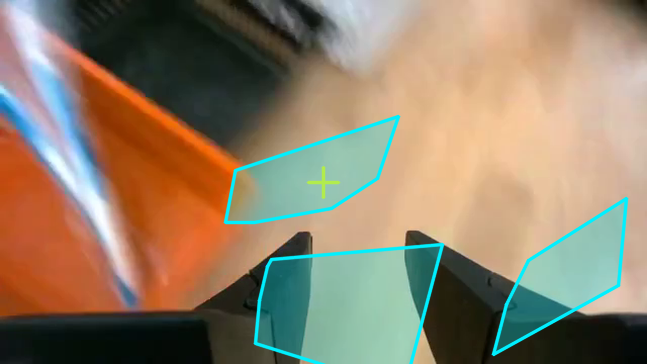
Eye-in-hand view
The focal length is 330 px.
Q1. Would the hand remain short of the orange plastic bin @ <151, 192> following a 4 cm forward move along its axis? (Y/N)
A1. Y.

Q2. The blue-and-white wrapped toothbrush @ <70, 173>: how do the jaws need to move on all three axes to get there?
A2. Left by 13.1 cm / up by 0.8 cm / forward by 4.8 cm.

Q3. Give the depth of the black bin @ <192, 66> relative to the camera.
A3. 22.1 cm.

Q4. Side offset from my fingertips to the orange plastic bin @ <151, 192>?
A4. Left by 11.0 cm.

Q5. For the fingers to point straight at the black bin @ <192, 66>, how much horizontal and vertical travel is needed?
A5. Left by 10.1 cm / up by 5.6 cm.

